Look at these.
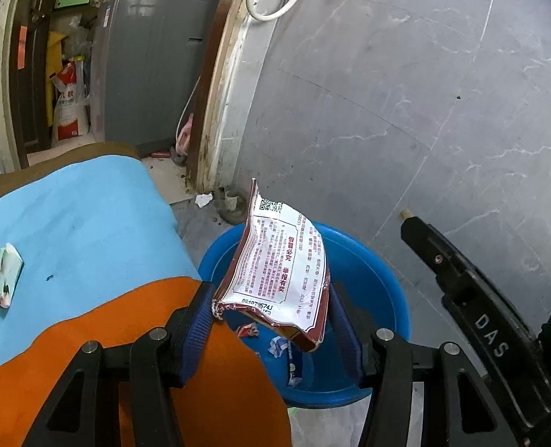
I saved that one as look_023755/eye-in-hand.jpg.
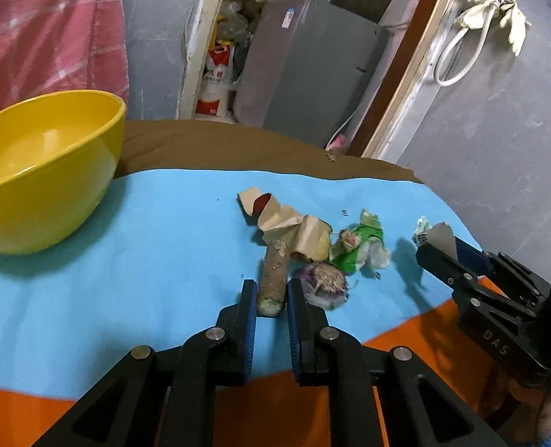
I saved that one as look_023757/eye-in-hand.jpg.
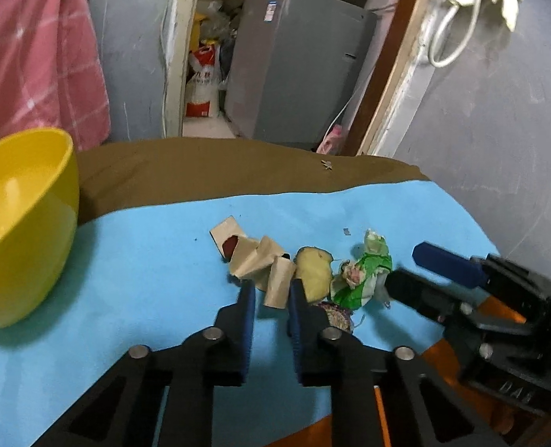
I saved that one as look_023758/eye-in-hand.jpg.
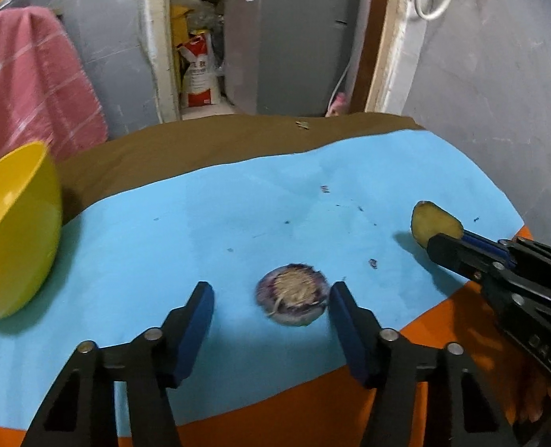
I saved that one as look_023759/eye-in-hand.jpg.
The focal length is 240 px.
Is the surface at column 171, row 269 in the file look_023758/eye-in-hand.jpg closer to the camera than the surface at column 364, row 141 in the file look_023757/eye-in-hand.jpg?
yep
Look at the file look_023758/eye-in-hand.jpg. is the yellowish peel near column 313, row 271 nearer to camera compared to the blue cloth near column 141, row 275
nope
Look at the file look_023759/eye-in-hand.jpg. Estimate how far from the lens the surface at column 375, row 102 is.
roughly 30.1 in
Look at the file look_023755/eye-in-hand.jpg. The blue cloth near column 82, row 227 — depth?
roughly 4.5 in
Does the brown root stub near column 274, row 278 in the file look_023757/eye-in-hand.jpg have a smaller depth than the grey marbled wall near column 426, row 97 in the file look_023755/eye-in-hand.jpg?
yep
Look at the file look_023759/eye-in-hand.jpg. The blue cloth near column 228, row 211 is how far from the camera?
roughly 5.5 in
